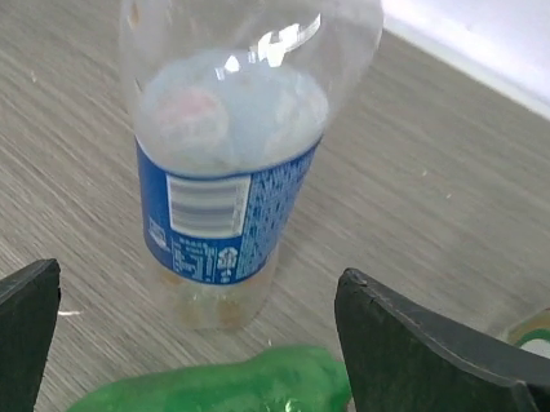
**Does a 4 cm forward stroke of the gripper carry the fingertips past the bottle at (220, 116)?**
yes

**To bring the blue label at (211, 229) over to the bottle at (220, 116), does the robot need to move it down or up in the image?**
up

